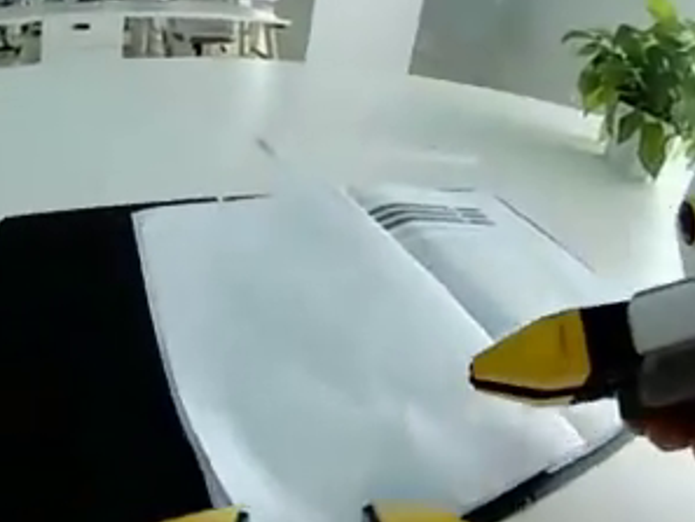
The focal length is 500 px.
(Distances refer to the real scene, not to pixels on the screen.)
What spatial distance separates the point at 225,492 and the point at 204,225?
0.730 feet

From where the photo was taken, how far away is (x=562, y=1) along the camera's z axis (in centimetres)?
256.3

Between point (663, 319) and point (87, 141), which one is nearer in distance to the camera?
point (663, 319)

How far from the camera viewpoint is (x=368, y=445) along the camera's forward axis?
21.6 centimetres

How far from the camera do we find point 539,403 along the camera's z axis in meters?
0.197

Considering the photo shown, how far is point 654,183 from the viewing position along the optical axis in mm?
855

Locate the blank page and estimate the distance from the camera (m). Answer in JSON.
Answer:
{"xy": [321, 352], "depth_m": 0.264}

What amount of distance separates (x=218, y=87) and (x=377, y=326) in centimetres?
61.1

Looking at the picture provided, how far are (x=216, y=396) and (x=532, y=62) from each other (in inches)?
126.86

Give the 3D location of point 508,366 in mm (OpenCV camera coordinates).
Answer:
(67, 43, 194)

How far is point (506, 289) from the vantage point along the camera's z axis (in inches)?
13.72

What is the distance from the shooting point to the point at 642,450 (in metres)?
0.243

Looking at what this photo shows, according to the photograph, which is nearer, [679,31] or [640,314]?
[640,314]

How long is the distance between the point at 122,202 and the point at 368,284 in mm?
215

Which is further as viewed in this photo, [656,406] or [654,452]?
[654,452]

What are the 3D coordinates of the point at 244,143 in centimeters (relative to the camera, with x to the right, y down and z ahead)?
(-11.4, -13.3, 53.8)

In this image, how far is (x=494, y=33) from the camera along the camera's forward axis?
3064 mm

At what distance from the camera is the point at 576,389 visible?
18.2 cm
